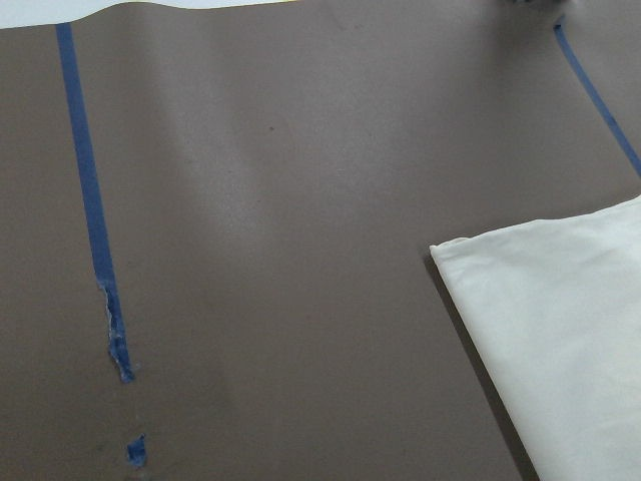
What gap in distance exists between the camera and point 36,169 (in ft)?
0.922

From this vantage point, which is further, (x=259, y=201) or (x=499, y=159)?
(x=499, y=159)

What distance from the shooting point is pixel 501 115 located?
1.193 ft

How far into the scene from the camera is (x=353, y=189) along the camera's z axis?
1.030 feet

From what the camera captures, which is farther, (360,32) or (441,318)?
(360,32)

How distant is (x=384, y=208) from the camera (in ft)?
1.024

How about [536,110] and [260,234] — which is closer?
[260,234]

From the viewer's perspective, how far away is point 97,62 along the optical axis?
318 mm

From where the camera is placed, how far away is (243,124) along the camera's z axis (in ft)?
1.047

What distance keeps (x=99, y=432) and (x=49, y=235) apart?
11.4cm

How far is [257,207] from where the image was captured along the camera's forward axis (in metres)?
0.297

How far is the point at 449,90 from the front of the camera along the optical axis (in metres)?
0.364

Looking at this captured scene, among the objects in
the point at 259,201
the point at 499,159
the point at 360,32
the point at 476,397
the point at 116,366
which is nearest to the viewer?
the point at 116,366

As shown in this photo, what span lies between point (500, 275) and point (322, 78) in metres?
0.190

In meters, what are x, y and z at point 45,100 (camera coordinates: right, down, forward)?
(-0.178, -0.092, 0.300)

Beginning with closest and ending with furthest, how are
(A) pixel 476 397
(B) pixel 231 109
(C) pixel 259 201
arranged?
(A) pixel 476 397 < (C) pixel 259 201 < (B) pixel 231 109

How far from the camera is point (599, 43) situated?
419mm

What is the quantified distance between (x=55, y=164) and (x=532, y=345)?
0.314 meters

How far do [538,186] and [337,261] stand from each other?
167 mm

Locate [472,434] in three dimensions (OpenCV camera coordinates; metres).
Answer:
(0.086, 0.108, 0.264)

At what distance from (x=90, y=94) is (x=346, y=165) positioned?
176 millimetres

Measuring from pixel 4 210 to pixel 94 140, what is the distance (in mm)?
66

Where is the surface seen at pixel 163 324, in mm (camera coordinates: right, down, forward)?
(-87, 45, 259)
